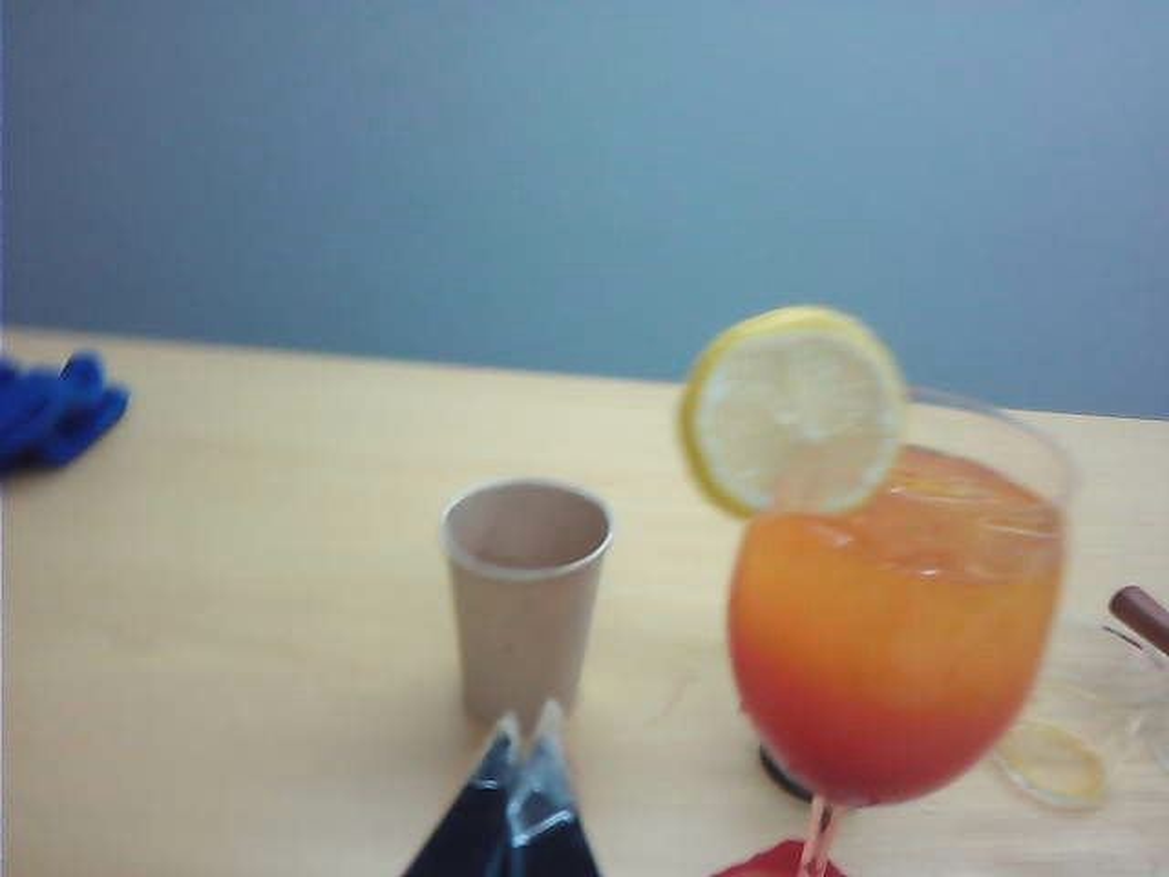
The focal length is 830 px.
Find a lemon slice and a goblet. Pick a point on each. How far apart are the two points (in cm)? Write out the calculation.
Lemon slice: at (795, 412), depth ≈ 19.0 cm
Goblet: at (895, 620), depth ≈ 17.8 cm
Gap in the image plane ≈ 4.9 cm
Depth gap = 19.0 - 17.8 = 1.2 cm
Total distance = sqrt(gap in the image plane^2 + depth gap^2) = sqrt(4.9^2 + 1.2^2) = 5.0 cm
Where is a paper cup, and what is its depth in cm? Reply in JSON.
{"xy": [526, 592], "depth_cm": 32.5}
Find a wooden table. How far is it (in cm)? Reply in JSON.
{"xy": [238, 603], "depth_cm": 43.8}
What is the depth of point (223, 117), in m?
0.661
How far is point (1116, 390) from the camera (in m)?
0.739
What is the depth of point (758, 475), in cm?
19.1
